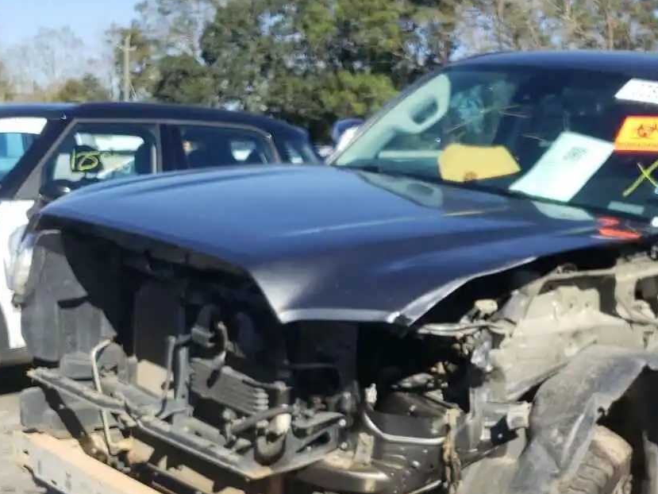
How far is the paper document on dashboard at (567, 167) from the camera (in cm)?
428.5
